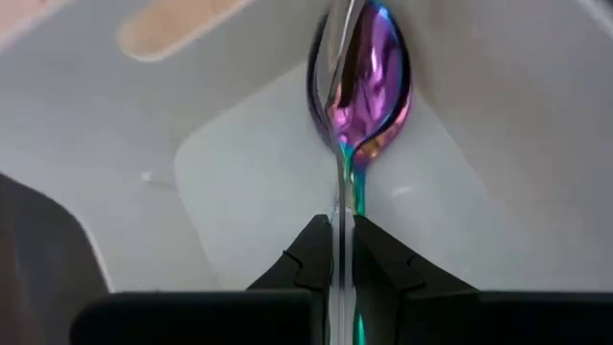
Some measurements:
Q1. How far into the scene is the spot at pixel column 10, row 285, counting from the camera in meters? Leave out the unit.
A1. 0.161

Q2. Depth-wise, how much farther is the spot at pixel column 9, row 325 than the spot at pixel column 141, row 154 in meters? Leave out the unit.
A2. 0.031

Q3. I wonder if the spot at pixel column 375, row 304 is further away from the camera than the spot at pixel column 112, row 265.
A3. No.

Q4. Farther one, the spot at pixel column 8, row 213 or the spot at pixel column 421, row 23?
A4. spot at pixel column 8, row 213

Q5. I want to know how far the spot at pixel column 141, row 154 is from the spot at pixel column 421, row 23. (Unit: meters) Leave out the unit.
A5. 0.120

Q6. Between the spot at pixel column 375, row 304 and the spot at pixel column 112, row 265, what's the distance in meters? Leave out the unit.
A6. 0.080

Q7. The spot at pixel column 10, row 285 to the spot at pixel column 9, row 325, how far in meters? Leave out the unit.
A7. 0.020

